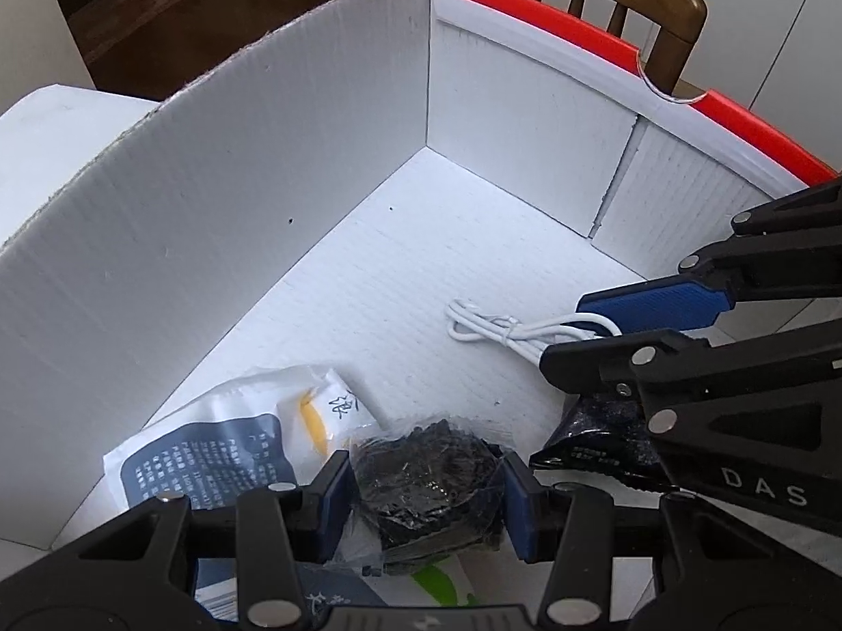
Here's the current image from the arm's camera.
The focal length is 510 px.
Do you know how wide the small black wrapper near x=428, y=485 is? A rough figure will do.
0.04 metres
please estimate depth for the small black wrapper near x=428, y=485
A rough figure will do.
0.13 metres
